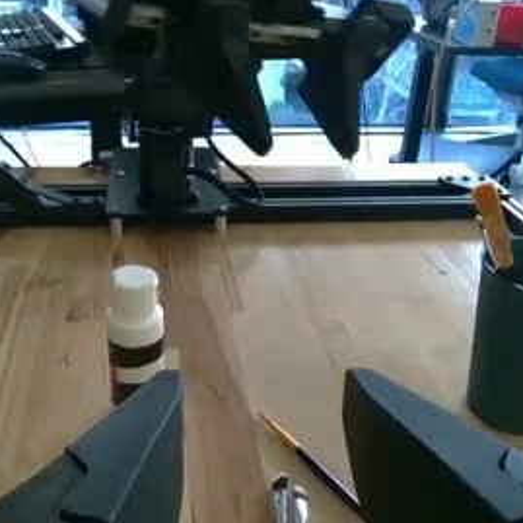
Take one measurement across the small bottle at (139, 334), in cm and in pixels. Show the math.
Physical span: about 3.2 cm
Edges: (107, 334), (162, 334)
Span in the image = 162 - 107 = 55 px
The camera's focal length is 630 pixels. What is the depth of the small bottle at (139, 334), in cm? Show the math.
Depth = focal length * physical span / span in the image = 630 * 3.2 / 55 = 36.7 cm
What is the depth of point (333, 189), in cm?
72.4
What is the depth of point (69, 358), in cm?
45.8
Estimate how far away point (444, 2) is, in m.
2.337
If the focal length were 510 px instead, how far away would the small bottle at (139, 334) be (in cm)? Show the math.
Depth = focal length * physical span / span in the image = 510 * 3.2 / 55 = 29.7 cm
